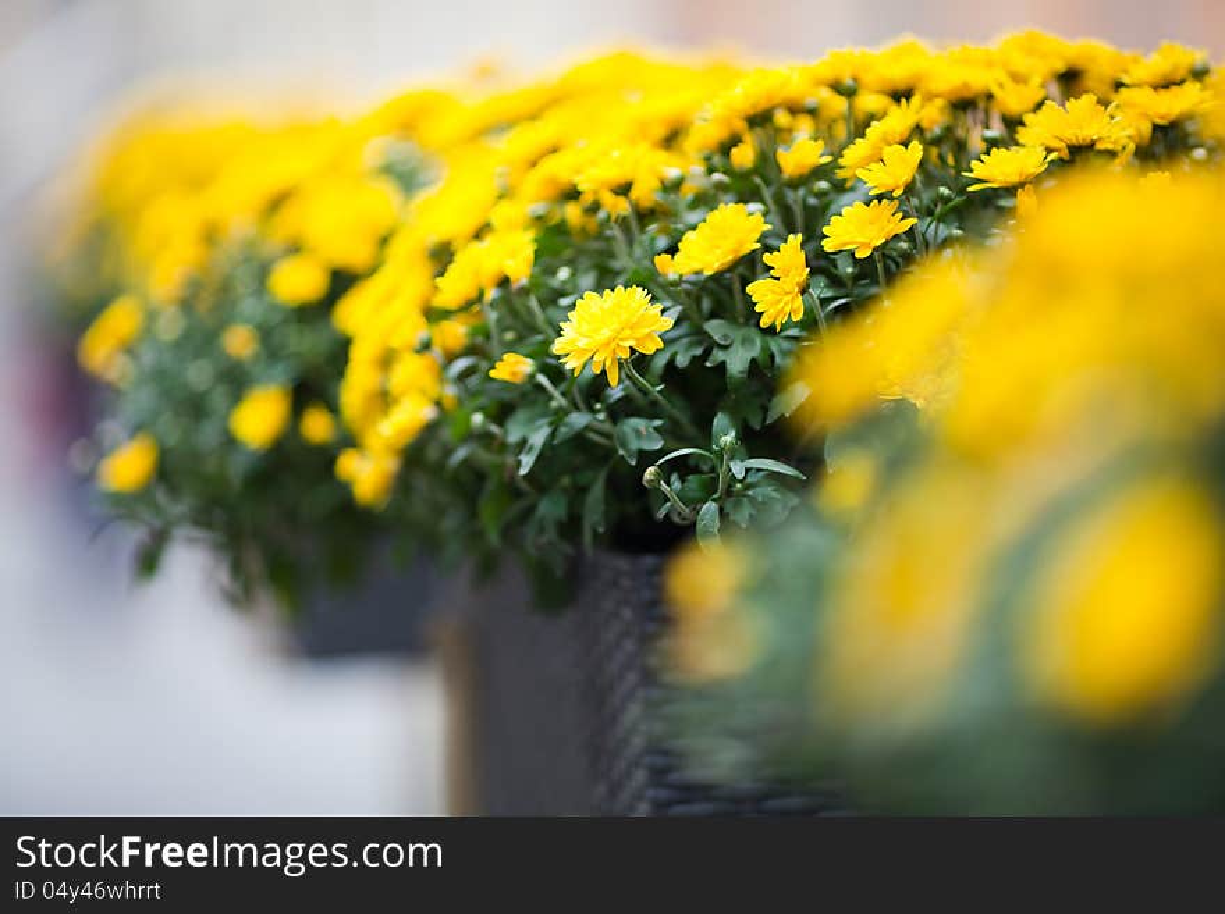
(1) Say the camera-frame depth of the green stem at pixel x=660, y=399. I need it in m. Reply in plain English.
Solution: Maybe 0.844 metres.
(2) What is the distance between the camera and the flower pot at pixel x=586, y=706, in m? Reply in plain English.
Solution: Around 0.985 metres.
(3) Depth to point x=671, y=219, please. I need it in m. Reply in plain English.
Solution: Its depth is about 0.898 metres.
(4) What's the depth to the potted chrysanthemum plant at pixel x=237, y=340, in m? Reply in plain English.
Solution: The camera is 1.177 metres from the potted chrysanthemum plant at pixel x=237, y=340.
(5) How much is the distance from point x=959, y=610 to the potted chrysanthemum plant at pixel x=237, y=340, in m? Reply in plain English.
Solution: Roughly 0.686 metres in a straight line.
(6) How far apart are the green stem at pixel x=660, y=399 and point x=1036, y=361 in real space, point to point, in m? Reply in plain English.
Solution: About 0.294 metres, straight-line.
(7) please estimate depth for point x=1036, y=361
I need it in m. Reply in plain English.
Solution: 0.565 metres from the camera.
